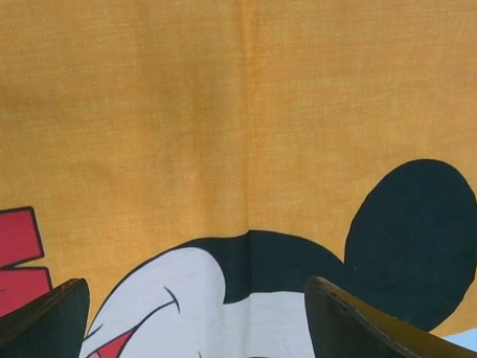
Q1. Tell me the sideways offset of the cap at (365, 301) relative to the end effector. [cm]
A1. not in view

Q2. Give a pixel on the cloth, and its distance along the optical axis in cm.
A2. (166, 109), 24.7 cm

